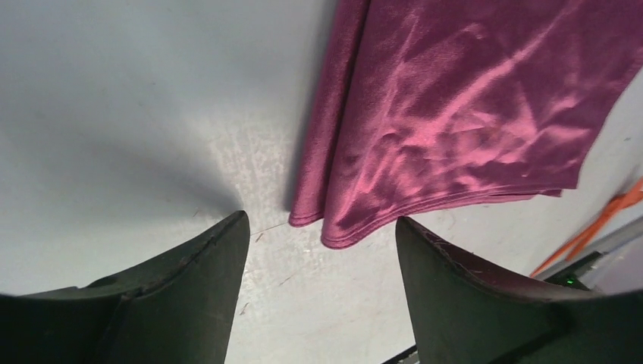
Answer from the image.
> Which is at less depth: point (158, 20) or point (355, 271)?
Point (158, 20)
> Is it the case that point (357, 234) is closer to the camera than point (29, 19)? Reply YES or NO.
NO
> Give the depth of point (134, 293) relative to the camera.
6.3 centimeters
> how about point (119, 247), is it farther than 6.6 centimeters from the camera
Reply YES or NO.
YES
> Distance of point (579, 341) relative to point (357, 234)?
14.8 centimeters
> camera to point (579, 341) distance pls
4.6 centimeters
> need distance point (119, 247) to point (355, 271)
15.2 centimeters
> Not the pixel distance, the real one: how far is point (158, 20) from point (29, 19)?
2.9 centimeters
